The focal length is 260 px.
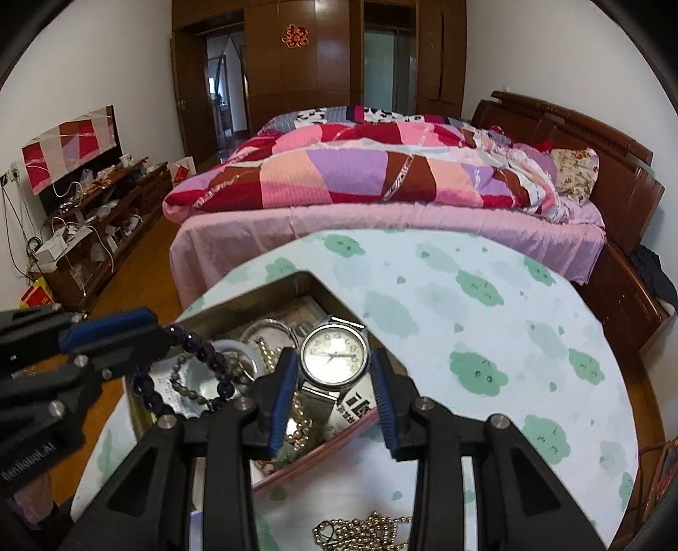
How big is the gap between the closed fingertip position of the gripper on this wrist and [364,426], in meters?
0.07

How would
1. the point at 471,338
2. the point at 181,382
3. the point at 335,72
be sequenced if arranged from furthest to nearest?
the point at 335,72
the point at 471,338
the point at 181,382

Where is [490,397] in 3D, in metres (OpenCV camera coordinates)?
(0.149, 0.101, 0.193)

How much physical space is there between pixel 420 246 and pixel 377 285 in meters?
0.10

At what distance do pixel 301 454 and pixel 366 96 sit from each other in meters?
4.06

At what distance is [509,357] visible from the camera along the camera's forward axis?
220 mm

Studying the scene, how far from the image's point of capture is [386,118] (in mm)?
1619

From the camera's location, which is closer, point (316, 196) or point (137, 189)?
point (316, 196)

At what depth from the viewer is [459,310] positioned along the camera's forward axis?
0.883 ft

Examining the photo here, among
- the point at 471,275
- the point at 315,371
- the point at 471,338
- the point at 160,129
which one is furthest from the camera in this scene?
the point at 160,129

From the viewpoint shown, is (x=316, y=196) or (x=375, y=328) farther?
(x=316, y=196)

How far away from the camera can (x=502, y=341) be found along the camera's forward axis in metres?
0.23

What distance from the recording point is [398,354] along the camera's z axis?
0.778 feet

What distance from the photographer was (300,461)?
129mm

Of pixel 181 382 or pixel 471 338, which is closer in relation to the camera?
pixel 181 382

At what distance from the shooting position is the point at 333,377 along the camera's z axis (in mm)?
116

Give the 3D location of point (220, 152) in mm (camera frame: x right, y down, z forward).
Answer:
(-1735, -2138, 3388)

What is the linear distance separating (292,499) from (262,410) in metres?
0.13

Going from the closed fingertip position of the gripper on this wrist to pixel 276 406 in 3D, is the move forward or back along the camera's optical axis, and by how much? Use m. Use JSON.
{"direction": "back", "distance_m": 0.050}

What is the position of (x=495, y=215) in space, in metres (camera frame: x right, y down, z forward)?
(0.598, -0.268, 0.777)

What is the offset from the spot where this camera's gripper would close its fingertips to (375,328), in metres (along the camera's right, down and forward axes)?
(0.044, 0.003, 0.131)

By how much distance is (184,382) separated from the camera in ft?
0.60

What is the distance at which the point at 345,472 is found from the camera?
0.524 ft

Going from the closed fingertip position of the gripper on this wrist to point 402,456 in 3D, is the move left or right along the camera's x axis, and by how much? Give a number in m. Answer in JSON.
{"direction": "right", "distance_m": 0.021}

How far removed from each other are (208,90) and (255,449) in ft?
14.29

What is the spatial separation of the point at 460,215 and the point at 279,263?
697mm

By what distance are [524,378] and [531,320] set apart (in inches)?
3.37
